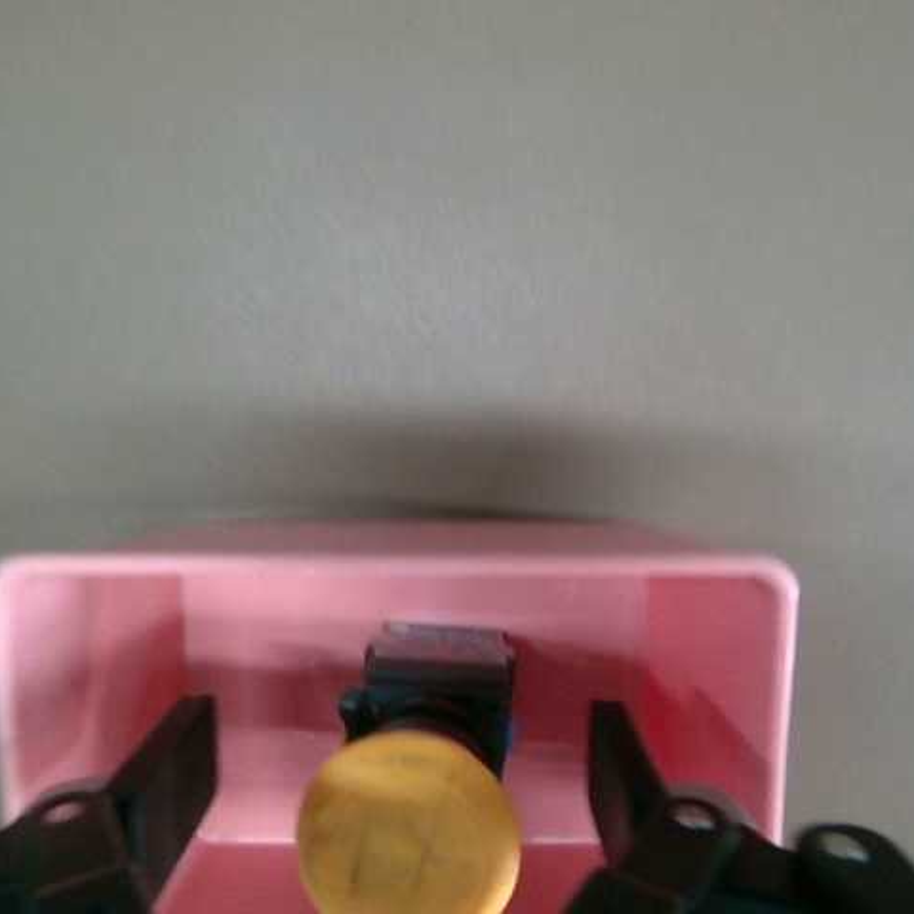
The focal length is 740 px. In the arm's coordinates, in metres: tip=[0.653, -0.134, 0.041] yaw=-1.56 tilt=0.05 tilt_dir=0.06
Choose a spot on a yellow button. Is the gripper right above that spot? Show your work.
Yellow button: at (408, 829)
Going straight down, the gripper lands at: (407, 728)
Offset right in the picture ~ 0.003 m
Offset up in the picture ~ 0.000 m
Picture right, in the arm's axes = (cos(yaw), sin(yaw)) = (cos(-1.56), sin(-1.56)) = (0.011, -1.000)
Picture up, in the arm's axes = (-sin(yaw), cos(yaw)) = (1.000, 0.011)
Move = offset right * picture right + offset up * picture up = 0.003 * (0.011, -1.000) + 0.000 * (1.000, 0.011) = (0.000, -0.003) m
Goal = tip + move = (0.653, -0.134) + (0.000, -0.003) = (0.653, -0.137) m
Length of the move = sqrt(0.000**2 + (-0.003)**2) = 0.003 m
Lined up (within 0.02 m)? 0.003 < 0.02, so yes
